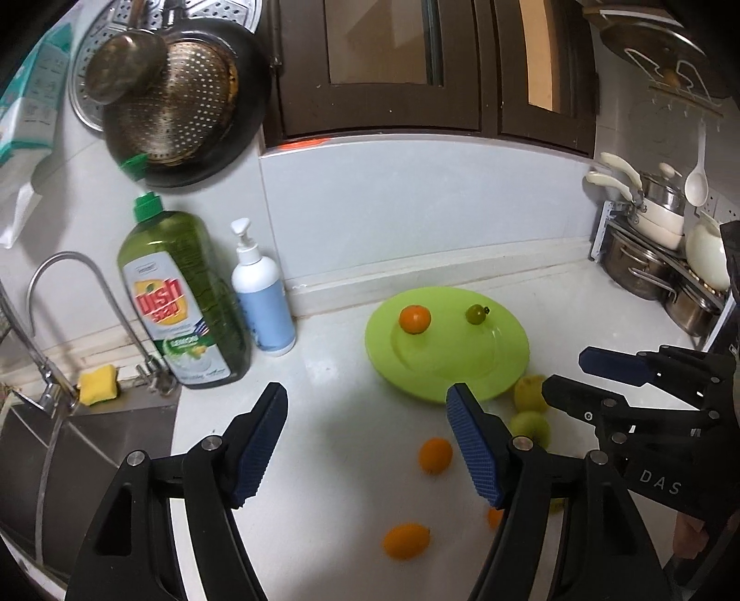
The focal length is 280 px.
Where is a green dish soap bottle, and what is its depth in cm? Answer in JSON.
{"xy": [186, 307], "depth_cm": 25.6}
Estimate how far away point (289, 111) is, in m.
0.33
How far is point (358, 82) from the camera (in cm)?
33.2
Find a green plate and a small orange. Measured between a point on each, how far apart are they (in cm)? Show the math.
Green plate: pixel (486, 355), depth ≈ 35.0 cm
Small orange: pixel (415, 318), depth ≈ 37.2 cm
Difference across the image ≈ 10.7 cm
Depth difference = 37.2 − 35.0 = 2.2 cm
Straight-line distance = √(difference across the image² + depth difference²) = √(10.7² + 2.2²) = 10.9 cm
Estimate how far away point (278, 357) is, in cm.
37.9
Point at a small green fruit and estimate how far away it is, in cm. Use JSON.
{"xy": [530, 424], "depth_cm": 22.1}
